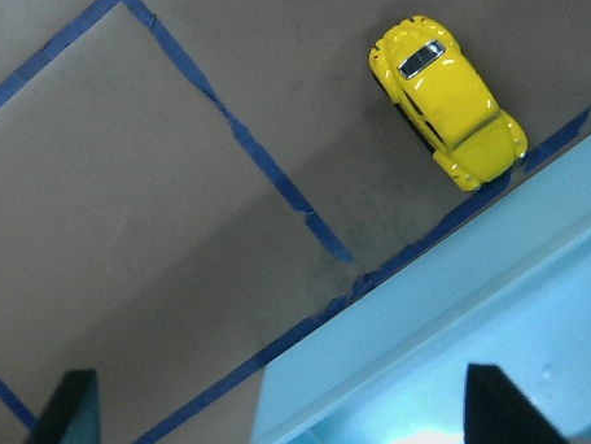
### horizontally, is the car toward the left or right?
Right.

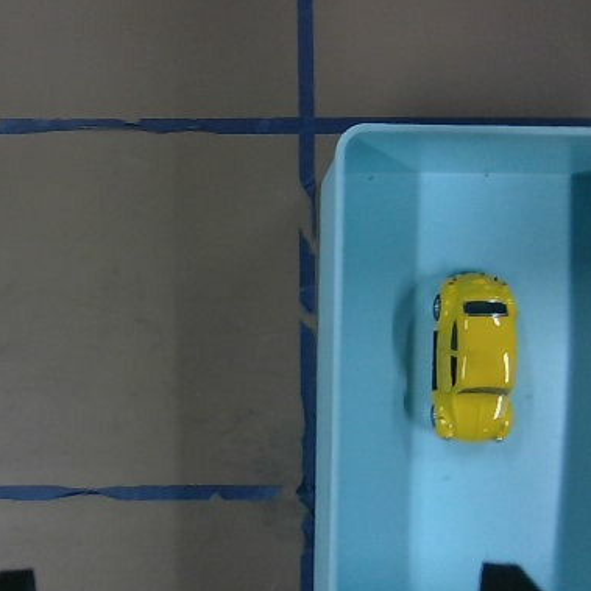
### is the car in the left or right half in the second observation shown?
Right.

